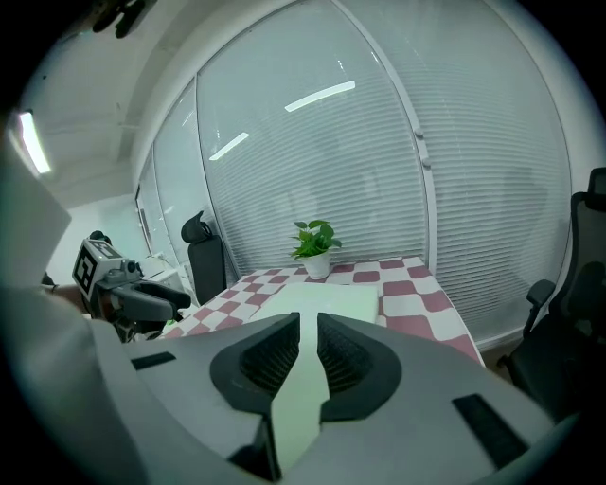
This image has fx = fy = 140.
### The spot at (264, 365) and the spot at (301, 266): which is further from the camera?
Of the spot at (264, 365) and the spot at (301, 266), the camera is farther from the spot at (301, 266).

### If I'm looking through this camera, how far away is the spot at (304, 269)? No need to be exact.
The spot at (304, 269) lies at roughly 642 mm from the camera.

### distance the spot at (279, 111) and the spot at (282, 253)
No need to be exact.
The direct distance between the spot at (279, 111) and the spot at (282, 253) works out to 695 mm.

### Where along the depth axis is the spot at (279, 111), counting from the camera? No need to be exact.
Seen from the camera, the spot at (279, 111) lies at a depth of 517 mm.

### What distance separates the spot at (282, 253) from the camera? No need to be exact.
The spot at (282, 253) is at a depth of 738 mm.

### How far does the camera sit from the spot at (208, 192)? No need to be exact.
The spot at (208, 192) is at a depth of 798 mm.

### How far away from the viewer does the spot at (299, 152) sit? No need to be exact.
The depth of the spot at (299, 152) is 552 mm.

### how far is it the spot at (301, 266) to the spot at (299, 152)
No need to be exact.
The spot at (301, 266) and the spot at (299, 152) sit about 518 mm from each other.

